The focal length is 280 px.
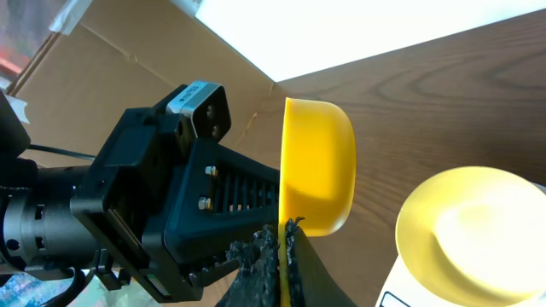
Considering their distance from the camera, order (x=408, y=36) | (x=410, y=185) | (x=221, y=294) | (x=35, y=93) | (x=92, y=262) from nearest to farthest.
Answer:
(x=92, y=262), (x=410, y=185), (x=408, y=36), (x=221, y=294), (x=35, y=93)

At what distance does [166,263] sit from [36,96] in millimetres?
877

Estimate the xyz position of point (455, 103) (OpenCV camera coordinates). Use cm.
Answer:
(26.5, -7.0, 39.4)

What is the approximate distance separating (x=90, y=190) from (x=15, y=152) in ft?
0.22

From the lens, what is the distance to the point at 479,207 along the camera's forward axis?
10.29 inches

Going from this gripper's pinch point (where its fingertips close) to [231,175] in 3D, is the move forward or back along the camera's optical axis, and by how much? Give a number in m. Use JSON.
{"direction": "forward", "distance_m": 0.054}

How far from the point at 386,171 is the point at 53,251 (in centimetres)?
41.0

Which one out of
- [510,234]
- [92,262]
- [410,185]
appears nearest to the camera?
[92,262]

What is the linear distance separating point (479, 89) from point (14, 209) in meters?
0.49

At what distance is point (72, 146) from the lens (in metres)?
0.78

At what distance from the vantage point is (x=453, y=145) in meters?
0.36

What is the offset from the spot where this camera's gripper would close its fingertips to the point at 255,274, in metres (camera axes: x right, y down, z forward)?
(-0.004, -0.004, -0.026)

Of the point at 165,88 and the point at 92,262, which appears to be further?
the point at 165,88

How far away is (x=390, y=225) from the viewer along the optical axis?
1.231ft

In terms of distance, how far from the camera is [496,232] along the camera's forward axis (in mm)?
245

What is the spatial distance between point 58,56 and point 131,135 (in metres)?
0.86

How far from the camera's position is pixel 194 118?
0.16m

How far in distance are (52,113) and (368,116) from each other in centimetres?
82.6

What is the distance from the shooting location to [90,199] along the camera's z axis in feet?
0.32

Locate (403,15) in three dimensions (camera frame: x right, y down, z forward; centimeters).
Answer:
(23.7, -24.2, 48.6)

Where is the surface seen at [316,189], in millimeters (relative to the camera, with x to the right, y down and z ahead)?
(18, 15, 109)

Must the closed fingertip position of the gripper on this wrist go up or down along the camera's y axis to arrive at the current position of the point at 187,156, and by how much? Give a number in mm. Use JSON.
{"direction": "up", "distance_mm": 33}

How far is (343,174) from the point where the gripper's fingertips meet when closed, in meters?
0.04

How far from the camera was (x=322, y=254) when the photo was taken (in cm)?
44.0

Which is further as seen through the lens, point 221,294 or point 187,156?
point 221,294

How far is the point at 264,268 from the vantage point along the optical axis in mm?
71

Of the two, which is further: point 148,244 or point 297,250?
point 148,244
